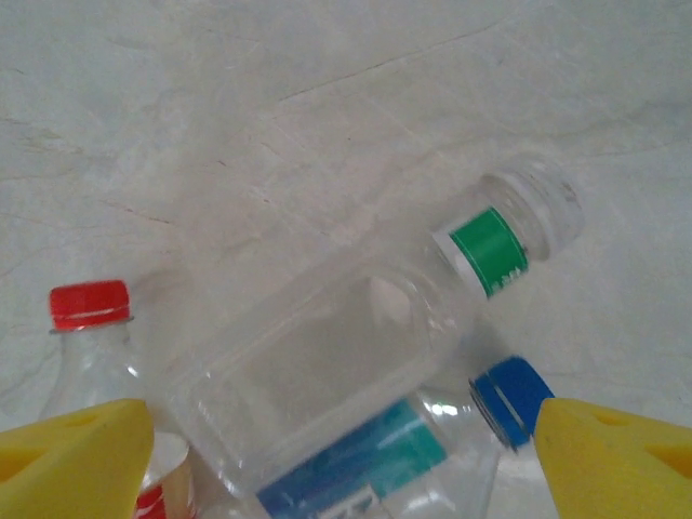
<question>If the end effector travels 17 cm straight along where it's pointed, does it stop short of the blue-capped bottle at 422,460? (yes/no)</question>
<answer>no</answer>
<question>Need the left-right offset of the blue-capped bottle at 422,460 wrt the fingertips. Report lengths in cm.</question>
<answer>right: 3.8 cm</answer>
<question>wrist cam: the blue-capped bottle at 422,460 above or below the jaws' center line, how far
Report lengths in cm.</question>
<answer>down: 9.9 cm</answer>
